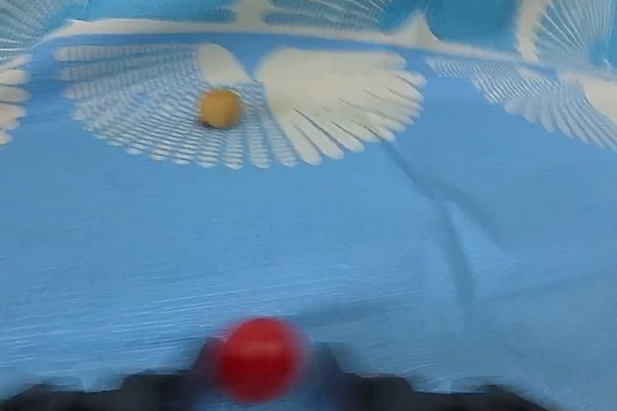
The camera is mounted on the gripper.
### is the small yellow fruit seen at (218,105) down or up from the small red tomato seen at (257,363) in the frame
Up

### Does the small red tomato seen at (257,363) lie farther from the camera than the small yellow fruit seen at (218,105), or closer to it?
Closer

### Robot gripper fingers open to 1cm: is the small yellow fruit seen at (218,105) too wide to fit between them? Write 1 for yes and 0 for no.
1

